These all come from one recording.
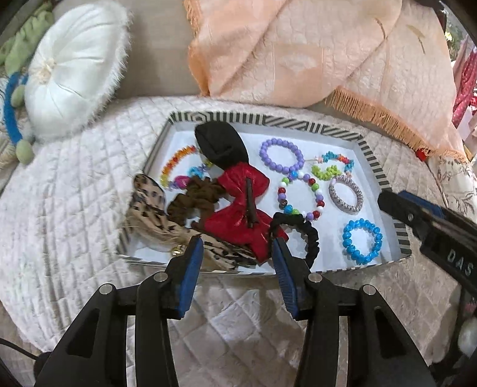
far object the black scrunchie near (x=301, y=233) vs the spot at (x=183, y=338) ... the black scrunchie near (x=301, y=233)
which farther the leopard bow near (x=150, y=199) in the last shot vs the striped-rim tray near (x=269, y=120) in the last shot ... the striped-rim tray
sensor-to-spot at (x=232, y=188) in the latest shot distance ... 206 mm
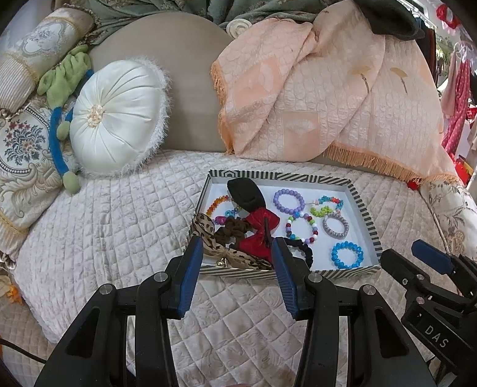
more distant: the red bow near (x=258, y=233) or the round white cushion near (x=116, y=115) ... the round white cushion
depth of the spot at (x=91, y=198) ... 399 mm
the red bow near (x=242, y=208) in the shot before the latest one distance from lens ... 186 mm
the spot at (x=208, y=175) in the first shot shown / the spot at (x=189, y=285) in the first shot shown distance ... 174 mm
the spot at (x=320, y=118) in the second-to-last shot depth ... 363 mm
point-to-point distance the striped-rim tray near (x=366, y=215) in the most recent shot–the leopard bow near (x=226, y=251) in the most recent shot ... 280 mm
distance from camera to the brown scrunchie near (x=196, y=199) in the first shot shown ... 191 mm
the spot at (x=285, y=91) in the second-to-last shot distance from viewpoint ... 340 mm
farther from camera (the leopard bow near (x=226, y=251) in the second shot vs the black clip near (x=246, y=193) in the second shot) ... the black clip
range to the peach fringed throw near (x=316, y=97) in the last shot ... 411 mm
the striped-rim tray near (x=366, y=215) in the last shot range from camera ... 318 mm
